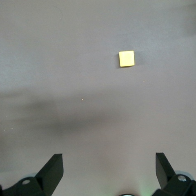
The true width of the yellow block at (126, 58) is 51mm.
The yellow block at (126, 58) appears at a camera distance of 531mm.
